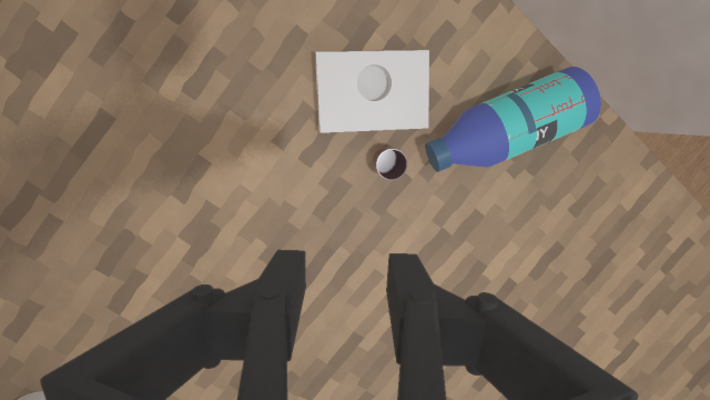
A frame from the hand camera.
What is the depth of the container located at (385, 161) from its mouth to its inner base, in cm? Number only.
2.9
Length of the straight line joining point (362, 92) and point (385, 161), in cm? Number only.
7.1
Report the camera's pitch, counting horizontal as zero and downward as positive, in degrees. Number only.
75
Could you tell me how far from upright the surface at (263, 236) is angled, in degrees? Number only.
90
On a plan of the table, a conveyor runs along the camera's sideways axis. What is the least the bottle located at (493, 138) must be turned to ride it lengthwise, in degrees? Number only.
22
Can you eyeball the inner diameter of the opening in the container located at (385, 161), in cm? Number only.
2.8
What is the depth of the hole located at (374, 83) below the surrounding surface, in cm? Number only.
1.3
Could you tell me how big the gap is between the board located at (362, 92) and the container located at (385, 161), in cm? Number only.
1.7
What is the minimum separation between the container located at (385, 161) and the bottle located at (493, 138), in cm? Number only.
2.3
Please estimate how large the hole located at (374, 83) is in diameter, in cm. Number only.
3.3
